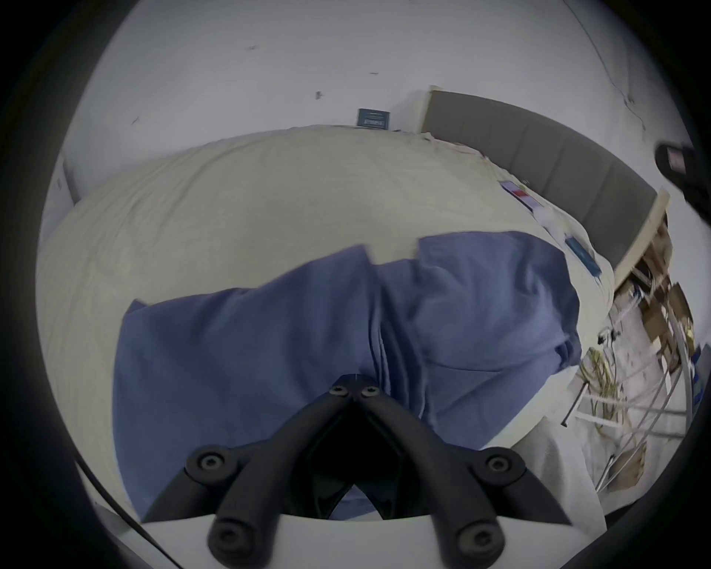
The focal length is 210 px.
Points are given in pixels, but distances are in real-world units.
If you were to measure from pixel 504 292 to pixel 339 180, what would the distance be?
0.293 meters

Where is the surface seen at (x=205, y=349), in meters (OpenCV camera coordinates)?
(-0.100, 0.043, 0.112)

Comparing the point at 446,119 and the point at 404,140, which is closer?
the point at 404,140

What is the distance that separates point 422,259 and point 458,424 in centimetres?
13.9

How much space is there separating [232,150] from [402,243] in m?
0.565

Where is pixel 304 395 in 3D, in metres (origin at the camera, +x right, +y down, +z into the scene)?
(-0.030, 0.064, 0.109)

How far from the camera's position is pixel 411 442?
5.4 centimetres

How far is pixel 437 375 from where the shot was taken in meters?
0.125

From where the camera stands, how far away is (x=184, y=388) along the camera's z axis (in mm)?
95

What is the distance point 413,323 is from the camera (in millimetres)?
140

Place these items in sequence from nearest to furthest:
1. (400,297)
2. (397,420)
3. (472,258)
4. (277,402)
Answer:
(397,420) < (277,402) < (400,297) < (472,258)

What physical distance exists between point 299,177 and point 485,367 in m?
0.362

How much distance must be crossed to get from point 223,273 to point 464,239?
9.67 inches

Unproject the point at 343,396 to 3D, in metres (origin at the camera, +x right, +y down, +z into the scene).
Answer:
(-0.005, 0.049, 0.084)

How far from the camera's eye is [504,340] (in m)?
0.139

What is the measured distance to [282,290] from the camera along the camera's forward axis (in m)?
0.137

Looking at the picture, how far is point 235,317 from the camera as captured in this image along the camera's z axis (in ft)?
0.410

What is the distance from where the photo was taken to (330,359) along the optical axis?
120 mm

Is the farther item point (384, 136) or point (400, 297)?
point (384, 136)

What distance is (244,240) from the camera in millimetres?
201

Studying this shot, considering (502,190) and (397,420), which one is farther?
(502,190)

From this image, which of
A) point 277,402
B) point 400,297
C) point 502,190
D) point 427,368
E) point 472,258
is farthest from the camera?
point 502,190

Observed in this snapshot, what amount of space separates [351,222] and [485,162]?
69.7 centimetres
